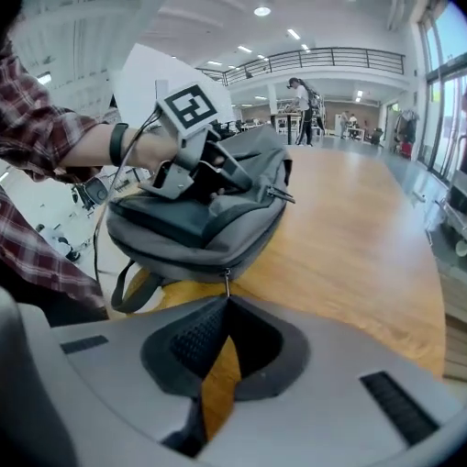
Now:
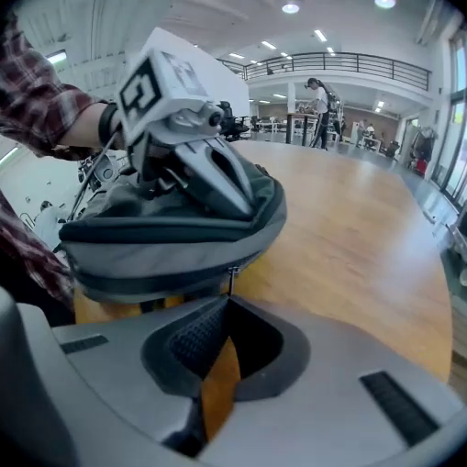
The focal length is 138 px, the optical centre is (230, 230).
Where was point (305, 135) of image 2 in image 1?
[289, 133]
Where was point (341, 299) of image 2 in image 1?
[332, 257]
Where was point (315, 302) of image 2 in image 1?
[311, 261]
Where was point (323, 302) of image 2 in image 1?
[318, 261]
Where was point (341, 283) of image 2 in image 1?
[331, 247]
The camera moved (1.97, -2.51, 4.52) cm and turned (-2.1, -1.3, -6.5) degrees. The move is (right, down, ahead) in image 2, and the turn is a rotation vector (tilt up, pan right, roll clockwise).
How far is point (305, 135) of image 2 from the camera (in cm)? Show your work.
Same point in image 1: (289, 133)
Lens distortion: too large to triangulate
Depth ~ 240.1 cm
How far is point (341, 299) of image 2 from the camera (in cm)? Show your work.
Same point in image 1: (332, 257)
Lens distortion: too large to triangulate
Depth ~ 11.2 cm
